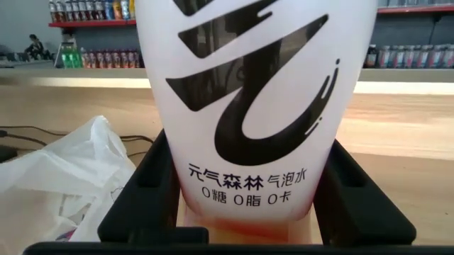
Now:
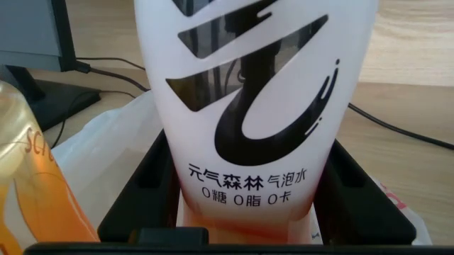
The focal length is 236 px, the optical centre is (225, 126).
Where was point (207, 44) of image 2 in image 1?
moved
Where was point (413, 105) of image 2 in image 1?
hidden
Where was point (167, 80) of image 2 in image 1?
on the gripper
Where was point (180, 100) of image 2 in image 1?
on the gripper
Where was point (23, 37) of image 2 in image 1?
out of view
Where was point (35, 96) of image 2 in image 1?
out of view
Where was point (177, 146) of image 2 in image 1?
on the gripper
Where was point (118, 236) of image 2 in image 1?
on the gripper
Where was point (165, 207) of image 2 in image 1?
on the gripper
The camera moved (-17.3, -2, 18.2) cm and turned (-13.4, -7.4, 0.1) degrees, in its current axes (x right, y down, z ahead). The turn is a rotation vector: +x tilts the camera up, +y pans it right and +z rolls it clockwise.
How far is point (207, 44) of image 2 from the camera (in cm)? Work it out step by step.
Same point in image 1: it moved, so can't triangulate
Depth by eye ~ 5.2 cm
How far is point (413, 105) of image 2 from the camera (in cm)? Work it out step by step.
Same point in image 1: hidden, so can't triangulate
Depth by eye ~ 31.0 cm
